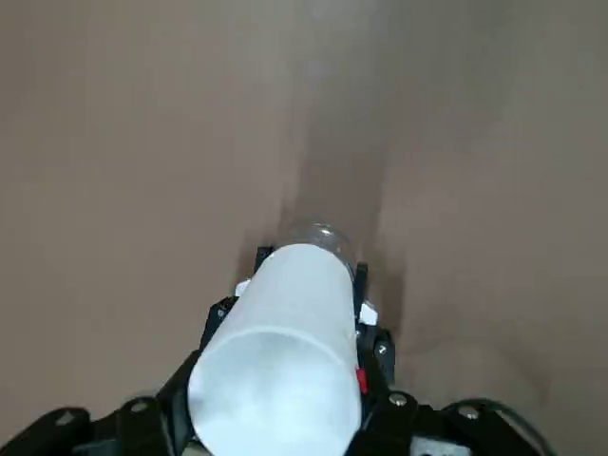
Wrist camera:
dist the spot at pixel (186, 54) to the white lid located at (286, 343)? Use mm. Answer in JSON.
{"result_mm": 255}

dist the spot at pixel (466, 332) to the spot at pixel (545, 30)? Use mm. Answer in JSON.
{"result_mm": 226}

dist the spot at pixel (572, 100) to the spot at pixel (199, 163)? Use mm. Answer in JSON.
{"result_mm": 278}

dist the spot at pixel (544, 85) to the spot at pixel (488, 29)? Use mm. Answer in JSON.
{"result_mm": 56}

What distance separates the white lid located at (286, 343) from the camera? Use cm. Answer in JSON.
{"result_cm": 11.4}

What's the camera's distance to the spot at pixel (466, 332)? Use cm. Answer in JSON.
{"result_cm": 28.9}

